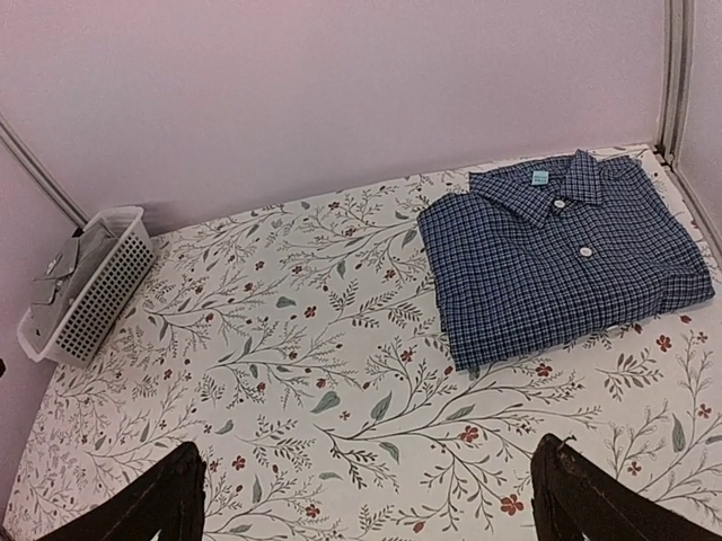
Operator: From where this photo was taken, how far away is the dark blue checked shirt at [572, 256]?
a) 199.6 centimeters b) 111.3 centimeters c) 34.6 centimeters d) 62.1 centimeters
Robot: c
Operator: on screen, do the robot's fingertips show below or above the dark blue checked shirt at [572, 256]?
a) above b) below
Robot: b
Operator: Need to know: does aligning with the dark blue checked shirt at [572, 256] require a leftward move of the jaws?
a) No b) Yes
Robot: a
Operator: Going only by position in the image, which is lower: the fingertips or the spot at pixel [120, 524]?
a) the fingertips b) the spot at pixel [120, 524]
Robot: b
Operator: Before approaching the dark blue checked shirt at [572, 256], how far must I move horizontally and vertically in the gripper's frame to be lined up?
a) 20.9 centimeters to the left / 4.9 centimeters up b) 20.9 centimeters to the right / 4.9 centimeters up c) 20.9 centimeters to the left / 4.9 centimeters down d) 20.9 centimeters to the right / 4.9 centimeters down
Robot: d
